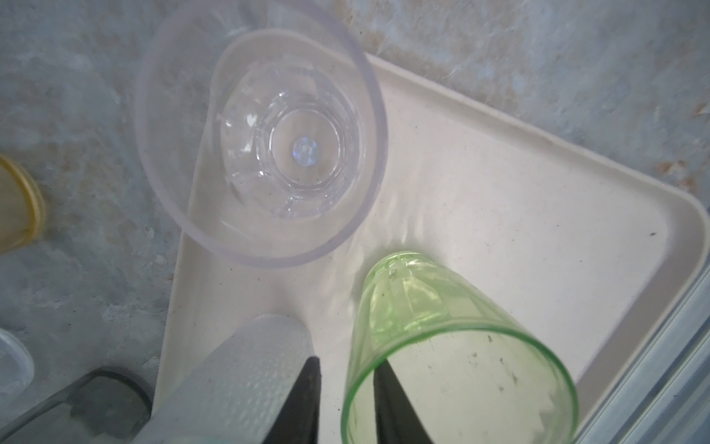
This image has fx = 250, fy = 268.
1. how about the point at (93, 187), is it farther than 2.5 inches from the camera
Yep.
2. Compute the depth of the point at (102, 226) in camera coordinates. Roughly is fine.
About 6 inches from the camera.
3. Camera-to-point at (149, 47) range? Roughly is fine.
It's 5 inches away.
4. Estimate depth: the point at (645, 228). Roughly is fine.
About 5 inches from the camera.
